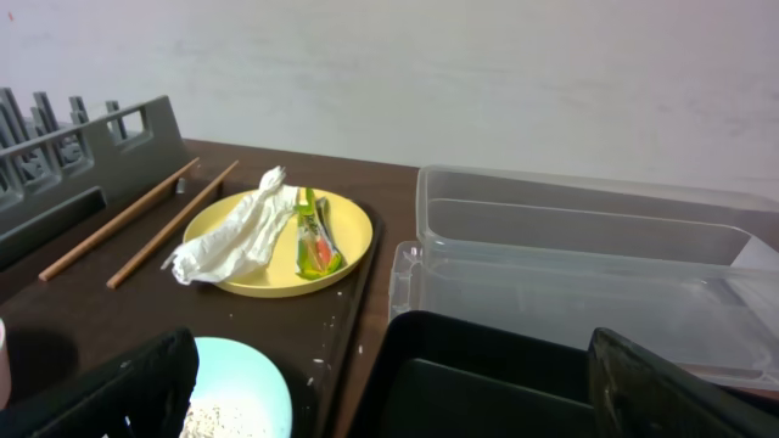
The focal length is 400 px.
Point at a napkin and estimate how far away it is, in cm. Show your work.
Location: (223, 254)
Endpoints: (224, 221), (262, 265)
Apparent size = √((262 - 224)² + (265 - 221)²) = 58 px
True size ≈ 5.6 cm
Depth = focal length × true size / apparent size = 400 × 5.6 / 58 = 38.6 cm
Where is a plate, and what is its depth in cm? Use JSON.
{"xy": [274, 281], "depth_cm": 35.9}
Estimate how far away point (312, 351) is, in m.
0.299
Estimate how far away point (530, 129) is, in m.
0.558
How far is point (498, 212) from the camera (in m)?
0.381
